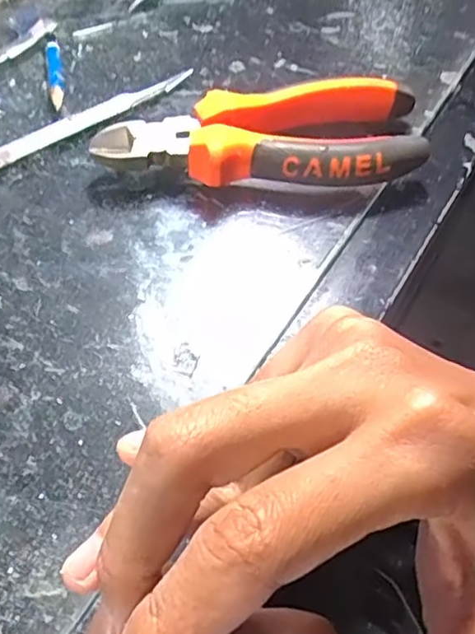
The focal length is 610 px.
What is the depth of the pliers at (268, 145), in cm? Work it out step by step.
Edge pixels: (90, 141), (429, 141)
Physical size parallel to the image plane ≈ 16.0 cm
Size in the image = 429 − 90 = 339 px
Depth = focal length × physical size ÷ size in the image = 610 × 16.0 ÷ 339 = 28.8 cm
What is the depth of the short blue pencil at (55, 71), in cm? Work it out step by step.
Edge pixels: (52, 38), (58, 113)
Physical size parallel to the image plane ≈ 4.0 cm
Size in the image = √((58 − 52)² + (113 − 38)²) = 75 px
Depth = focal length × physical size ÷ size in the image = 610 × 4.0 ÷ 75 = 32.5 cm
